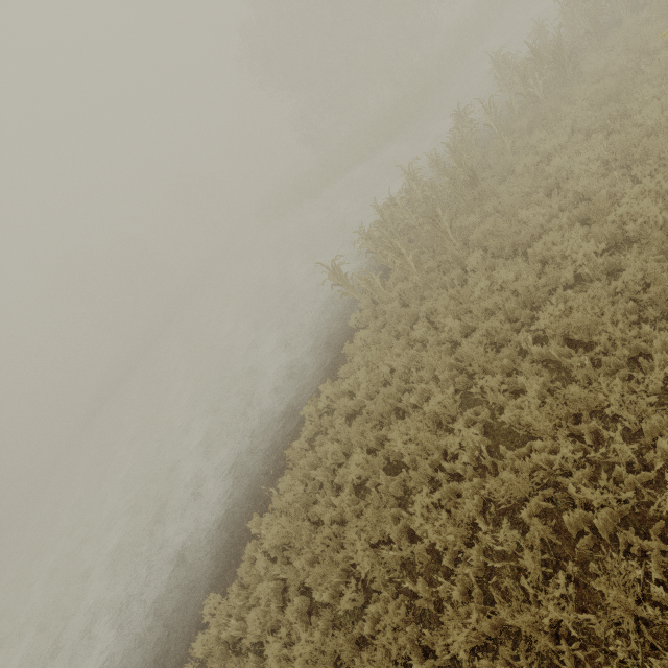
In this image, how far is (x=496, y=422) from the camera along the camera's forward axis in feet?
18.7

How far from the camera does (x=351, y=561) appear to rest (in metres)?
5.37

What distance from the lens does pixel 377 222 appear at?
1160cm

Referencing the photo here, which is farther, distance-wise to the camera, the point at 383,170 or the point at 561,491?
the point at 383,170

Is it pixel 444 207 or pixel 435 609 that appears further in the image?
pixel 444 207

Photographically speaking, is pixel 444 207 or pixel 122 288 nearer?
pixel 444 207

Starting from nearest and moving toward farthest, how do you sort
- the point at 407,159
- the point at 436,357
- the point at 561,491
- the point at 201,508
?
the point at 561,491 → the point at 436,357 → the point at 201,508 → the point at 407,159

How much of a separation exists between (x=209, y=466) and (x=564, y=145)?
14681mm

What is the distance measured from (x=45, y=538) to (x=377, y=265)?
1073 inches

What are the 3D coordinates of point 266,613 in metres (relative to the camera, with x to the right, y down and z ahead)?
(-1.26, 5.22, 6.25)

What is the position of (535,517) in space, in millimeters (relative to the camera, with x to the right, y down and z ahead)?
(2568, 2329, 4246)

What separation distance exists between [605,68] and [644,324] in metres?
9.72

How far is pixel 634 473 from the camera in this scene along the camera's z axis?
4.12m

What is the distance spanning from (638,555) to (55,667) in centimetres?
1650

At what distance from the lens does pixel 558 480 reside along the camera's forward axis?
4.30 meters

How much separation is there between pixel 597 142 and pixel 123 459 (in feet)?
85.2

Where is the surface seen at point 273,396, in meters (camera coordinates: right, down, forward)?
(-2.14, 2.22, 11.93)

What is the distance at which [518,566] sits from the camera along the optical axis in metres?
4.31

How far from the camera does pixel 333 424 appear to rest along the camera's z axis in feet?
27.3

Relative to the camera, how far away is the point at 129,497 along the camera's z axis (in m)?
15.8

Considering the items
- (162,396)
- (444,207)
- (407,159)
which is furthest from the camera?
(162,396)
